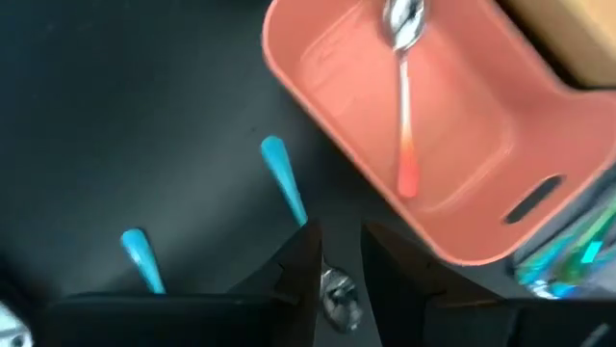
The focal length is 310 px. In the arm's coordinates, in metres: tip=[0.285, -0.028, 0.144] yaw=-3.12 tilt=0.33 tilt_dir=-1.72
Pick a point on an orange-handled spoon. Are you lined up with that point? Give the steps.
Orange-handled spoon: pixel (404, 106)
Going straight down, the gripper lands at: (313, 194)
Error right in the picture: about 0.076 m
Error up in the picture: about 0.072 m
Picture right, in the arm's axes = (cos(yaw), sin(yaw)) = (cos(-3.12), sin(-3.12)) = (-1.000, -0.022)
Picture up, in the arm's axes = (-sin(yaw), cos(yaw)) = (0.022, -1.000)
Move = error right * picture right + error up * picture up = 0.076 * (-1.000, -0.022) + 0.072 * (0.022, -1.000) = (-0.074, -0.074) m
New position = tip + move = (0.285, -0.028) + (-0.074, -0.074) = (0.211, -0.102) m
Length of the move = sqrt((-0.074)^2 + (-0.074)^2) = 0.105 m
Lined up (within 0.02 m)? 0.105 >= 0.02, so no
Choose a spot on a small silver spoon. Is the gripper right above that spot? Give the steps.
Small silver spoon: pixel (336, 295)
Going straight down, the gripper lands at: (313, 194)
Error right in the picture: about 0.020 m
Error up in the picture: about -0.087 m
Picture right, in the arm's axes = (cos(yaw), sin(yaw)) = (cos(-3.12), sin(-3.12)) = (-1.000, -0.022)
Picture up, in the arm's axes = (-sin(yaw), cos(yaw)) = (0.022, -1.000)
Move = error right * picture right + error up * picture up = 0.020 * (-1.000, -0.022) + (-0.087) * (0.022, -1.000) = (-0.022, 0.087) m
New position = tip + move = (0.285, -0.028) + (-0.022, 0.087) = (0.263, 0.059) m
Length of the move = sqrt((-0.022)^2 + 0.087^2) = 0.090 m
Lined up (within 0.02 m)? 0.090 >= 0.02, so no
